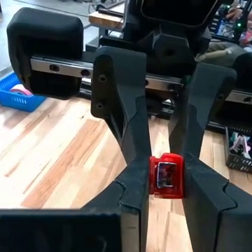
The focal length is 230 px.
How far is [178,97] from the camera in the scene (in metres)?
0.16

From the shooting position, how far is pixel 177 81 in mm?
160

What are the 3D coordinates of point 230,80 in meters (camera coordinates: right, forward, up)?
(0.067, 0.139, 0.029)

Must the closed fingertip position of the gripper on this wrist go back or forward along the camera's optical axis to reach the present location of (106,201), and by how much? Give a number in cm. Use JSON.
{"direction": "back", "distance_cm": 4.6}

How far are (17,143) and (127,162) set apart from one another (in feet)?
1.56

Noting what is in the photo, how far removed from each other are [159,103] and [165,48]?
48mm

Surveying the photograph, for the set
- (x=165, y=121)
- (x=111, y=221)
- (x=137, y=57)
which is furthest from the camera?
(x=165, y=121)

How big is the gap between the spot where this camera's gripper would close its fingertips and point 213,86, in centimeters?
6.4

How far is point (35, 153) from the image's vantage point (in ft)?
1.70

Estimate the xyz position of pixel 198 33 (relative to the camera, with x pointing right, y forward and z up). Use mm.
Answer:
(51, 156, 65)

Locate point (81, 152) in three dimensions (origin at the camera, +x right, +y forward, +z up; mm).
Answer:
(-102, 534, -61)

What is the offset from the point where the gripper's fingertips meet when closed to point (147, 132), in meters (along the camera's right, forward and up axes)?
(-0.007, 0.013, 0.016)

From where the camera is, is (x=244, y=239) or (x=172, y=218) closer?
(x=244, y=239)

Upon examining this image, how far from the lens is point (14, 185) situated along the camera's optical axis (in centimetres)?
44.5

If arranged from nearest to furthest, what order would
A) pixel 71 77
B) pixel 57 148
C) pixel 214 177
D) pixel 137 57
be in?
1. pixel 214 177
2. pixel 137 57
3. pixel 71 77
4. pixel 57 148

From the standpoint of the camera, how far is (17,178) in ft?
1.50

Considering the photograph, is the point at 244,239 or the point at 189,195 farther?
the point at 189,195

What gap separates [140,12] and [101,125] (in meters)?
0.48

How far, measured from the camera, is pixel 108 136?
0.59 m

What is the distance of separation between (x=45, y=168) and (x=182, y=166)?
445mm

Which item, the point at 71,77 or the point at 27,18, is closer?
the point at 27,18

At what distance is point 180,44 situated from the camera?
5.71 inches

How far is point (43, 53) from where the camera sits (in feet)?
0.50

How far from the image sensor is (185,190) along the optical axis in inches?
3.37

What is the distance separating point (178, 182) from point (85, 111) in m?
0.59

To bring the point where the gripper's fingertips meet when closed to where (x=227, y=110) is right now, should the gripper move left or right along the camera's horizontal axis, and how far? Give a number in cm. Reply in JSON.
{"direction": "right", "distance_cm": 6.6}

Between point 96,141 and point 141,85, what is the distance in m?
0.45
